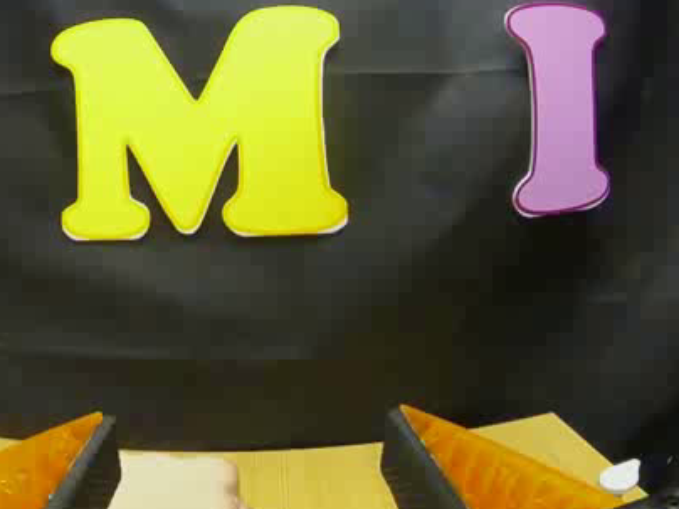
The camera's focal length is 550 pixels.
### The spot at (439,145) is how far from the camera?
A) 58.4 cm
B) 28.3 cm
A) 58.4 cm

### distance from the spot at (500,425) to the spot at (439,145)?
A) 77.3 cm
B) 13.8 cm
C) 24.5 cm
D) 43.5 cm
D) 43.5 cm

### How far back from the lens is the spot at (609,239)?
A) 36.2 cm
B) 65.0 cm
B) 65.0 cm

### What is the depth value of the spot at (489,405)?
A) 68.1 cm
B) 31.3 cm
A) 68.1 cm

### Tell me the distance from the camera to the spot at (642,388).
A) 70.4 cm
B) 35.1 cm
A) 70.4 cm

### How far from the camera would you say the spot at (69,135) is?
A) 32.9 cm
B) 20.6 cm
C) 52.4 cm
C) 52.4 cm

